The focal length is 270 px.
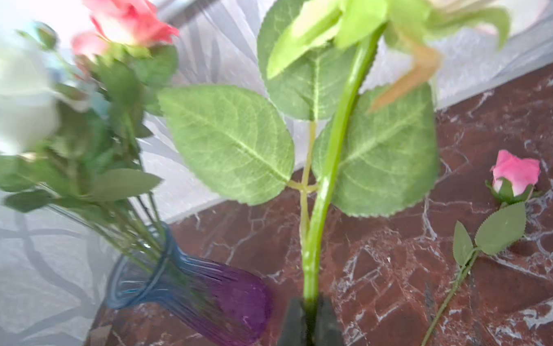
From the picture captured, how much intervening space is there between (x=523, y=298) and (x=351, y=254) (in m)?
0.22

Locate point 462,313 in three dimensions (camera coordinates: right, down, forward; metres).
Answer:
(0.223, 0.156, 0.317)

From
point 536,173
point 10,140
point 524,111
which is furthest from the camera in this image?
point 524,111

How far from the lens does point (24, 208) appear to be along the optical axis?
0.34 m

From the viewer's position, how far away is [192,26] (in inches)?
18.60

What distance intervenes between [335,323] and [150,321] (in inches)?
26.77

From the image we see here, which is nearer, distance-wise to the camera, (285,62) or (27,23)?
(285,62)

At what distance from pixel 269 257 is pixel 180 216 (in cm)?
37.7

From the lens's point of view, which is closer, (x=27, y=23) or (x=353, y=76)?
(x=353, y=76)

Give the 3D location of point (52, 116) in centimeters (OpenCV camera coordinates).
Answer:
(-12.3, -3.0, 16.6)

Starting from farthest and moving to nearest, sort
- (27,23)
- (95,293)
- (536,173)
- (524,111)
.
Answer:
(95,293) > (27,23) > (524,111) > (536,173)

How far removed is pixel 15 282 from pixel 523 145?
3.538 feet

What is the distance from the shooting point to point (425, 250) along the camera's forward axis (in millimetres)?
377

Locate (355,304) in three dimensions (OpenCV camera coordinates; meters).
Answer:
(0.115, 0.175, 0.399)

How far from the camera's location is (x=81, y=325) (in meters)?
0.82

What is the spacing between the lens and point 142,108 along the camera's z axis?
13.03 inches

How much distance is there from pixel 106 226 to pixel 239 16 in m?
0.34

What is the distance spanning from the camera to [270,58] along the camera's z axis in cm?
8.6

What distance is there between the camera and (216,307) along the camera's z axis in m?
0.41

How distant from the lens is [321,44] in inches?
3.02

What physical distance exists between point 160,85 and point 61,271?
0.73 metres

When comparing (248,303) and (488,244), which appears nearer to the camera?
(488,244)

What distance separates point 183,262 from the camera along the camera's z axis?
1.269ft
